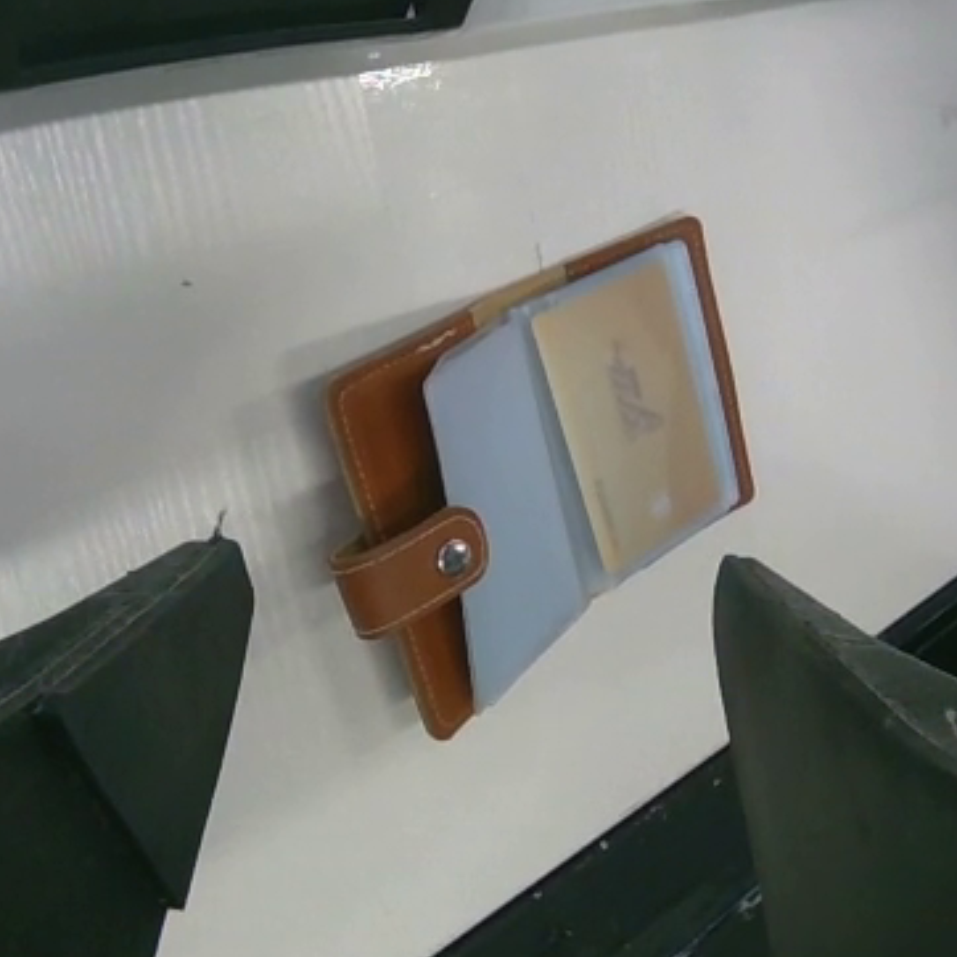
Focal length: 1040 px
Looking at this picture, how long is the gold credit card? 8.6 centimeters.
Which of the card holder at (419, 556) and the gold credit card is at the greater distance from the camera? The gold credit card.
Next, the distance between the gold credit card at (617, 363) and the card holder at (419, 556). 10.6 centimeters.
